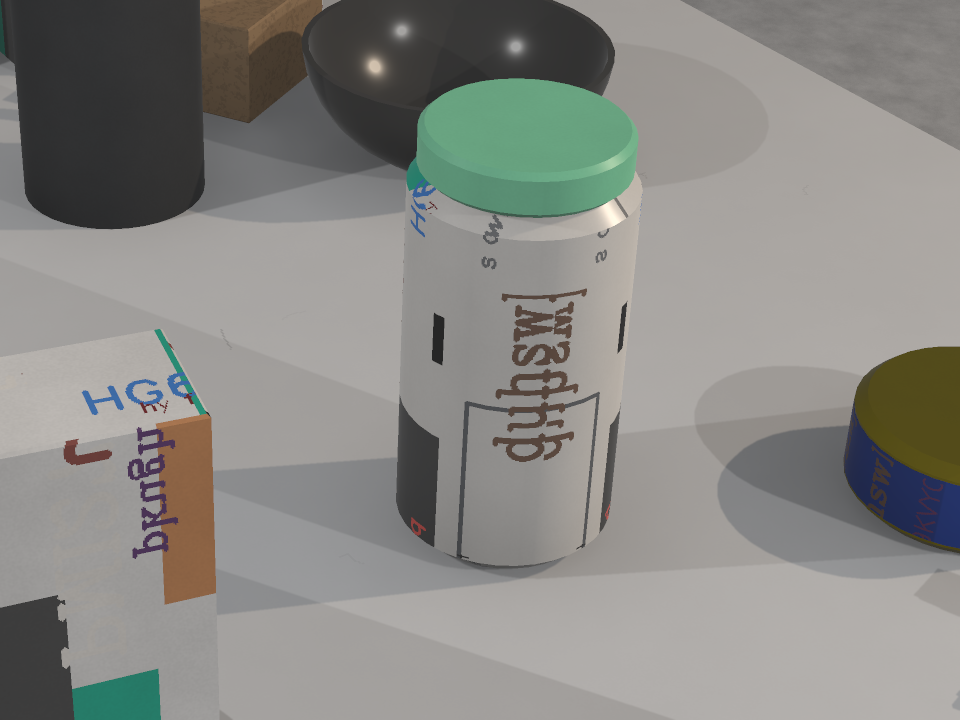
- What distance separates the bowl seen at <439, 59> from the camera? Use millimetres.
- 965 mm from the camera.
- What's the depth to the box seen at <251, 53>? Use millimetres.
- 925 mm.
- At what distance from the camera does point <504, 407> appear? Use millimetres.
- Around 639 mm.
